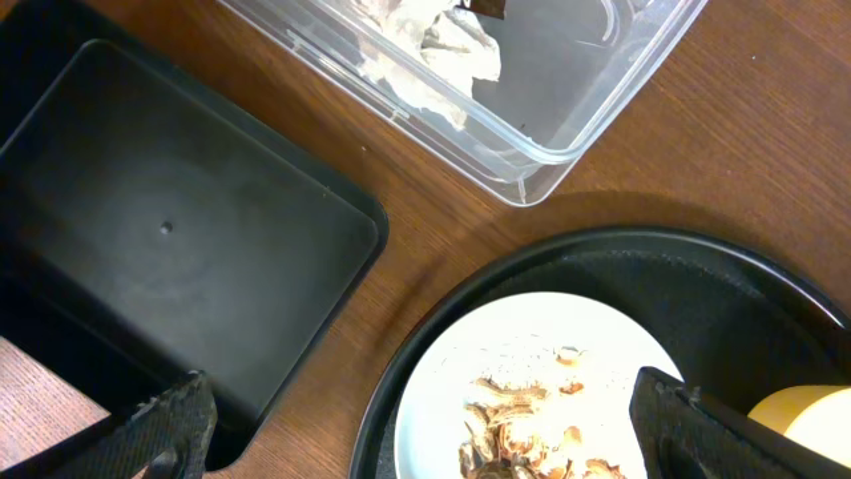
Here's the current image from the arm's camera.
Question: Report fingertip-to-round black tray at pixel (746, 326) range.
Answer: 291 millimetres

